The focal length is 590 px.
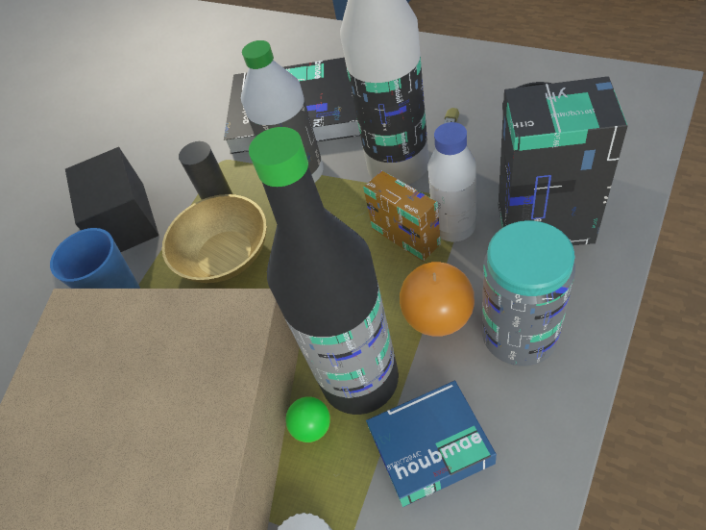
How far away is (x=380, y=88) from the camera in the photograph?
0.59 metres

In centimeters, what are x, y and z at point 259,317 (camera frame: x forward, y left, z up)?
(51.8, 8.2, -4.6)

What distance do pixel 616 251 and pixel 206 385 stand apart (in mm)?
421

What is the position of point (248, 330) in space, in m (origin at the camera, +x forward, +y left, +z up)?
(0.513, 0.091, -0.057)

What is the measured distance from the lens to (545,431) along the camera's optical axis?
0.51 m

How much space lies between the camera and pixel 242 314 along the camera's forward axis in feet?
1.72

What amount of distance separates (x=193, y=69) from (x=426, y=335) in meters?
0.59

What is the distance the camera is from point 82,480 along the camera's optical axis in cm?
45.8

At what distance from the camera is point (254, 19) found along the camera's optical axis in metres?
0.97

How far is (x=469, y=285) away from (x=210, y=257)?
0.997ft

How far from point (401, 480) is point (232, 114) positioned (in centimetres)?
52.8

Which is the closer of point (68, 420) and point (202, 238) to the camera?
point (68, 420)

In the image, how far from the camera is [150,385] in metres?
0.50

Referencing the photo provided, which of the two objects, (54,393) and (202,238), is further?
(202,238)

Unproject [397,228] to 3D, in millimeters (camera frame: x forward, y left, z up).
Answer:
(624, -47, 38)

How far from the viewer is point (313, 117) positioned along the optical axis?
0.76 m

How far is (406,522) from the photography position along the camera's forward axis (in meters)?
0.48

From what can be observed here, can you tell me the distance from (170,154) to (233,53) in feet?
0.72

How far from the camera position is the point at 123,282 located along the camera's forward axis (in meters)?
0.63

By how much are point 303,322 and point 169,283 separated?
1.029 ft
